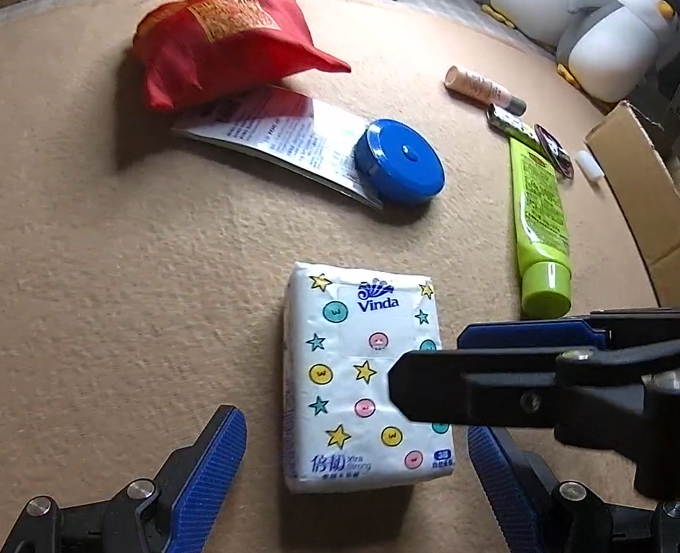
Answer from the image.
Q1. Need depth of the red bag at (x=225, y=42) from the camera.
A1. Approximately 14.5 cm

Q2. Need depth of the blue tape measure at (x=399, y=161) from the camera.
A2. Approximately 17.9 cm

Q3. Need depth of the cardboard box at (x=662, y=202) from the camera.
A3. Approximately 24.2 cm

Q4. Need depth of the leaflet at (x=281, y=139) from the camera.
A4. Approximately 17.4 cm

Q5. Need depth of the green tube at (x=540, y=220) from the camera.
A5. Approximately 20.8 cm

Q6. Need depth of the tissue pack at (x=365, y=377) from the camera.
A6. Approximately 11.7 cm

